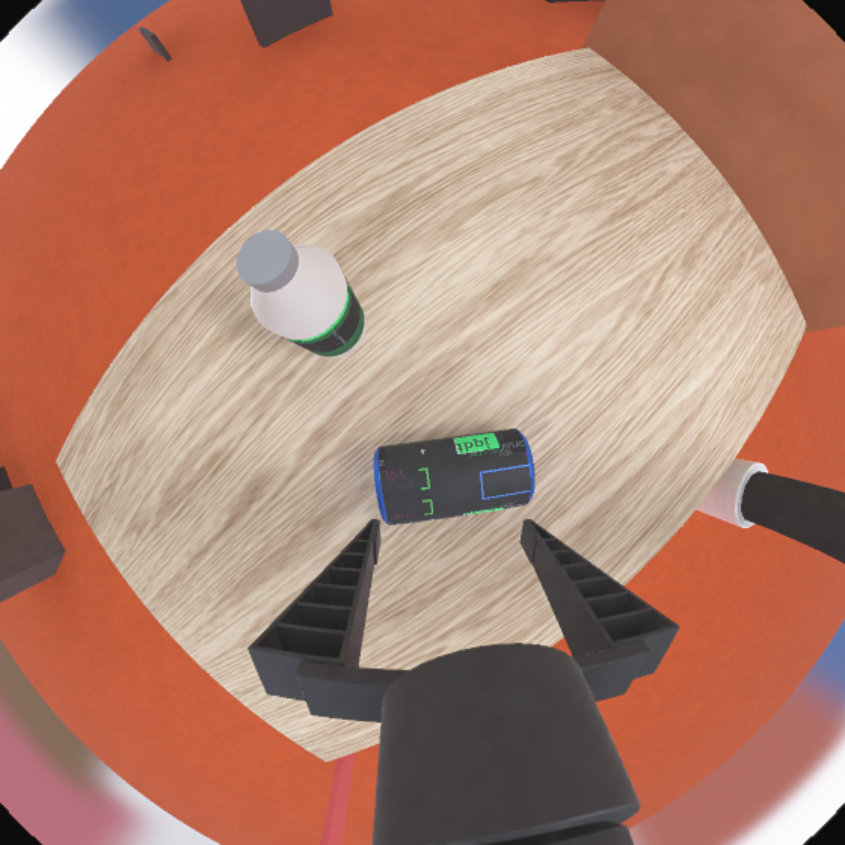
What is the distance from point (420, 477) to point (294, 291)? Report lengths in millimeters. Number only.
154

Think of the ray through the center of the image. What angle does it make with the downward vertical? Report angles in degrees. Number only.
3

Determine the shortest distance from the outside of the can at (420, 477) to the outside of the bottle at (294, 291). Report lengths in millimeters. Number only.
86

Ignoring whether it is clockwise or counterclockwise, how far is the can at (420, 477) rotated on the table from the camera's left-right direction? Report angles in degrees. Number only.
7

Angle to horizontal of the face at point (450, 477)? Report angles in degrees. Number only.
12

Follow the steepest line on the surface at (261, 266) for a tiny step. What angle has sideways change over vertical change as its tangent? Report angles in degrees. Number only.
90

